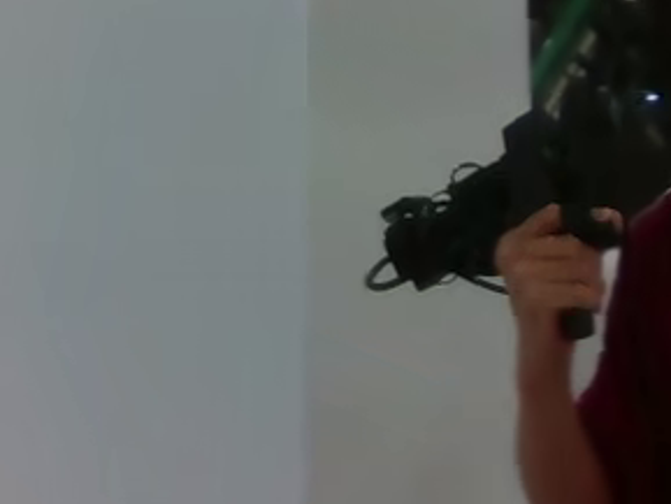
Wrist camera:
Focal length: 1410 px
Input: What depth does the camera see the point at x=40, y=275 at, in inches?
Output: It's 33.5 inches away.
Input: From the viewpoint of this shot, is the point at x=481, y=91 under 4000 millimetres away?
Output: Yes
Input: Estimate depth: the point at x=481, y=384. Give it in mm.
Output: Maybe 1993 millimetres.
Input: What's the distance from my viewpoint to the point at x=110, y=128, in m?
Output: Somewhere near 0.880 metres.
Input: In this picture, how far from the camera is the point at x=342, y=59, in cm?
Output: It's roughly 211.7 centimetres from the lens.
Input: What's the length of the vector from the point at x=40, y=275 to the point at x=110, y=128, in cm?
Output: Just about 10.2 centimetres.
